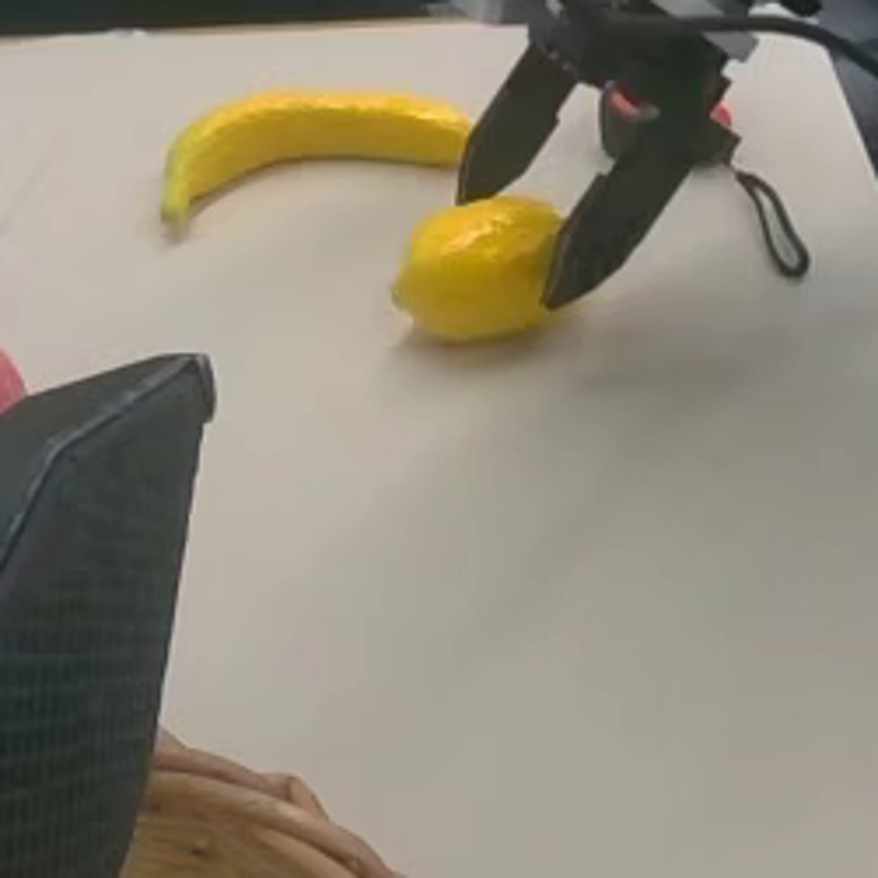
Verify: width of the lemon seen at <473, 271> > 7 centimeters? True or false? false
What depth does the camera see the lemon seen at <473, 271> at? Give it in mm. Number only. 481
